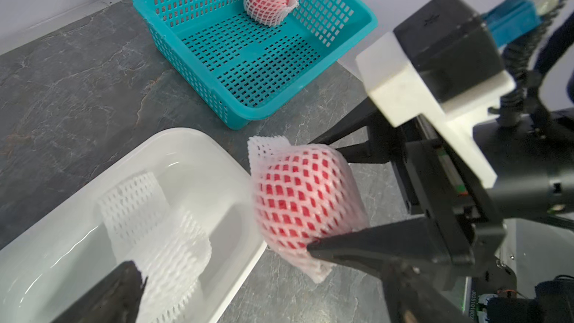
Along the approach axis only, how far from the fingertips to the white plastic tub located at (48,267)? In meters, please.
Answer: The white plastic tub located at (48,267): 0.099 meters.
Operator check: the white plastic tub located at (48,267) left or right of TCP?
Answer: Looks like left.
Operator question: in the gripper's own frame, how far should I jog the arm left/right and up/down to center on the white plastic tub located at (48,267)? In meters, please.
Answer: Go 0.203 meters left and 0.130 meters down.
